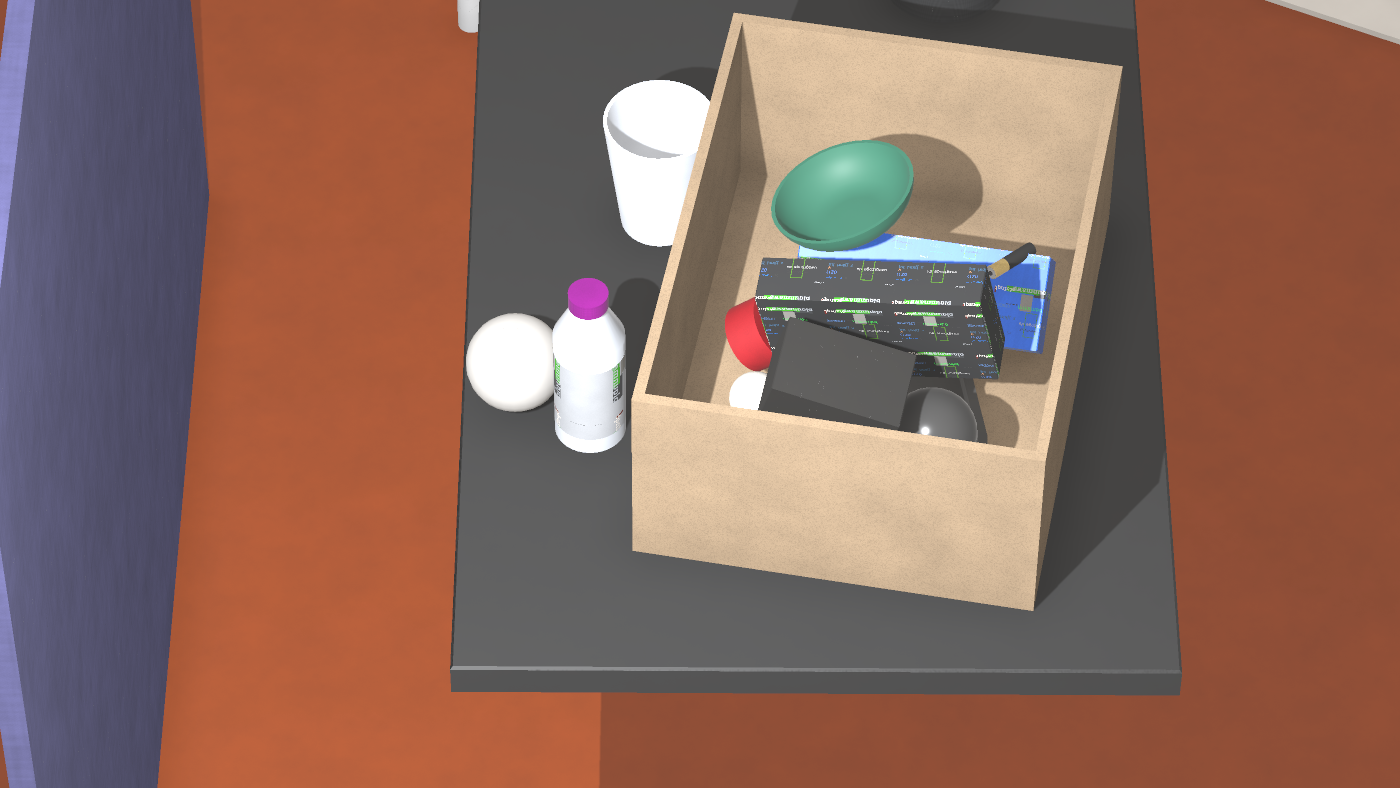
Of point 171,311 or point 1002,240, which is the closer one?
point 1002,240

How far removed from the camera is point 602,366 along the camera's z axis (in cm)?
395.2

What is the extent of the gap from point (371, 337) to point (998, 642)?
1458 millimetres

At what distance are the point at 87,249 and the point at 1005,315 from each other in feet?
2.550

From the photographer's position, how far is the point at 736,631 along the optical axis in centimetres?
391.1

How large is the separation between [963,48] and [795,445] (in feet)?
1.314

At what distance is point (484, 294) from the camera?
4.128 metres

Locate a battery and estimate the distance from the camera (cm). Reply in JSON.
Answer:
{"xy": [1011, 260], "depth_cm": 400.4}

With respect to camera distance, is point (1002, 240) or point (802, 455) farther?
point (1002, 240)

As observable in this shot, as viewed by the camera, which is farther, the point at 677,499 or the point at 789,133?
the point at 789,133

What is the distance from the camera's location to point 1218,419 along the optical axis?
5.173 meters

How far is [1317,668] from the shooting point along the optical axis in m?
4.973

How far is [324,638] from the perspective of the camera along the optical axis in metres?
4.992

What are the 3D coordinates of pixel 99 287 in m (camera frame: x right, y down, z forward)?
(-0.493, -0.087, 4.385)

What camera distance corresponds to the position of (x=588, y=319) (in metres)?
3.927

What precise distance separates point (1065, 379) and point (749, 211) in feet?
1.269

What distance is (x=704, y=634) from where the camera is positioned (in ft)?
12.826

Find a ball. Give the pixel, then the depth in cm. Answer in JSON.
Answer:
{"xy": [512, 362], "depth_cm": 399.5}

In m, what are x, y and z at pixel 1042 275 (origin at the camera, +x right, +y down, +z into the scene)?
(0.257, -0.089, 4.013)
